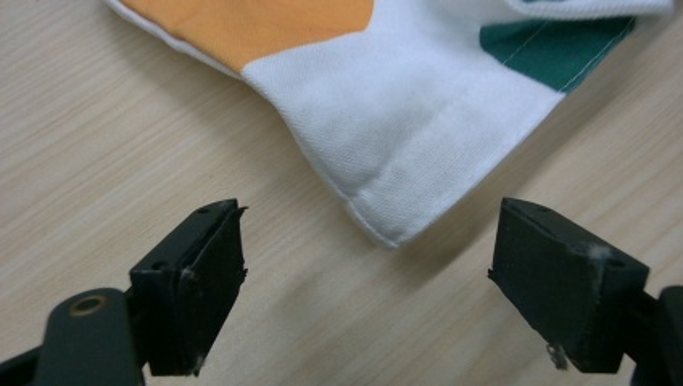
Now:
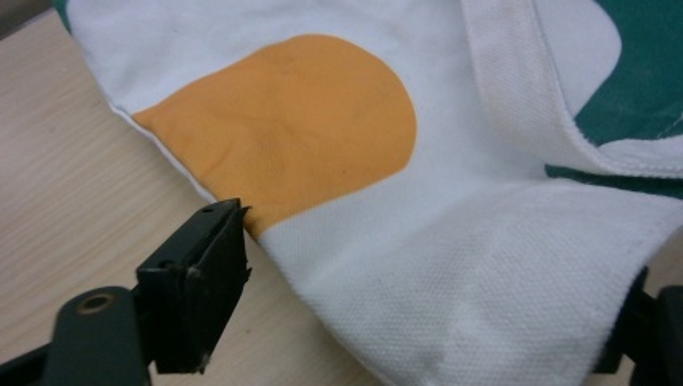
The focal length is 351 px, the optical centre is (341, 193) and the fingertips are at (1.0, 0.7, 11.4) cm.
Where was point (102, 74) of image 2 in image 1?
out of view
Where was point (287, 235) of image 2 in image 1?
[267, 68]
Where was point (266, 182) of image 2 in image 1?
[241, 31]
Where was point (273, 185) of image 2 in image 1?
[247, 34]
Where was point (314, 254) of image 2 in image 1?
[292, 82]
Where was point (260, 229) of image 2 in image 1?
[243, 62]
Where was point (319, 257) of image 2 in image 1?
[296, 84]
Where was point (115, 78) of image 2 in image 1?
out of view
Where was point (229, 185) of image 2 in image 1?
[208, 31]
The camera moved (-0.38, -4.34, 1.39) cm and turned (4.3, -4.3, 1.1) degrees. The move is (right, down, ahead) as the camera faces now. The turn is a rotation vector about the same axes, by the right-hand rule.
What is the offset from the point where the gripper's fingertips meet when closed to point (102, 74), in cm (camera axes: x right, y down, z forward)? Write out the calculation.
Match in image 1: out of view, so can't triangulate
Depth ≈ 18.4 cm
Right of the camera ≈ -12.7 cm
Down from the camera ≈ -6.3 cm
Offset = (right, down, depth) - fingertips = (-12.7, -6.3, 18.4) - (1.0, 0.7, 11.4) = (-13.7, -7.0, 7.0) cm
Would the fingertips close on that exact spot? no
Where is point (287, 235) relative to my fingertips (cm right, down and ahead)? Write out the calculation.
Match in image 1: (267, 68)
Lens distortion: small
With the camera's turn undone = (267, 68) rotated by (-4.3, 4.3, -1.1) degrees = (293, 99)
Parallax in y = 99 - 235 = -136 px
Pixels from centre = 99 - 193 = -94 px
Depth = (focal length * move down - pixels from centre * move ahead) / parallax = (351 * (-4.34) - (-94) * 1.39) / (-136) = (-1523.34 - (-130.66)) / (-136) = -1392.68 / (-136) = 10.2 cm
Right of the camera = (x - centre x) * depth / focal length = (287 - 341) * 10.2 / 351 = -1.6 cm
Down from the camera = (y - centre y) * depth / focal length = (235 - 193) * 10.2 / 351 = 1.2 cm
Offset = (right, down, depth) - fingertips = (-1.6, 1.2, 10.2) - (1.0, 0.7, 11.4) = (-2.6, 0.5, -1.2) cm
Would the fingertips close on that exact spot? maybe
